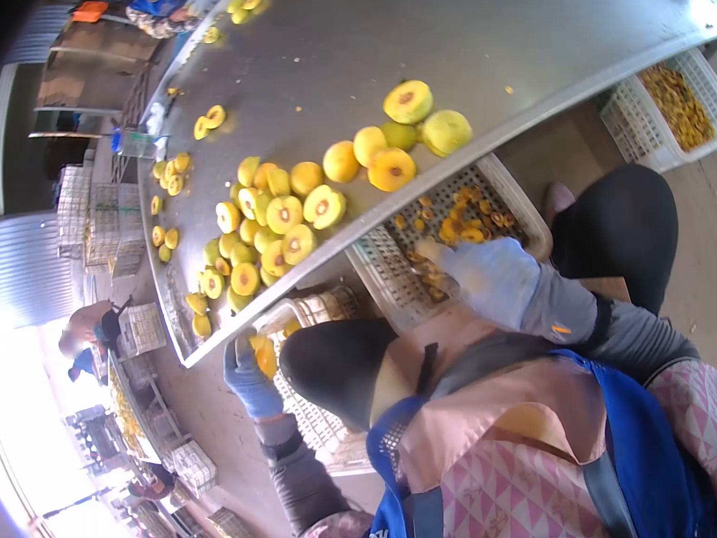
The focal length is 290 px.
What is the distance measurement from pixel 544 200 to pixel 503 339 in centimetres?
45.2

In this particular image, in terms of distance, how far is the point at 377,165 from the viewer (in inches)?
14.31

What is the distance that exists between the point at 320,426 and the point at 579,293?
0.948m

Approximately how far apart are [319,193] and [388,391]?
1.071 feet

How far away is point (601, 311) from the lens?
21.3cm

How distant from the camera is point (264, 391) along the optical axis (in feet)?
1.118

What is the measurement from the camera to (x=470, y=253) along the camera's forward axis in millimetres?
289

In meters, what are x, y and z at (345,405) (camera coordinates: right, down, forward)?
(-0.028, 0.245, 0.477)

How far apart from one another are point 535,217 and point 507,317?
263 mm

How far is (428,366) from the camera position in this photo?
17.23 inches

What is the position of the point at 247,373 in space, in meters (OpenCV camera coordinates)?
(-0.149, 0.136, 0.340)

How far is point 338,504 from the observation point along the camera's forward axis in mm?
340

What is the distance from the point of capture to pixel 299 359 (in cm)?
45.4

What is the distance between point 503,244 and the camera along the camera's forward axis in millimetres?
286

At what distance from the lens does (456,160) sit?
0.318m

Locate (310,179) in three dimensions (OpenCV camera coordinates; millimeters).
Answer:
(-83, -151, 467)

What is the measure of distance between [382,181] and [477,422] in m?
0.313

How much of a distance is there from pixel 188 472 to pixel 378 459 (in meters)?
2.621
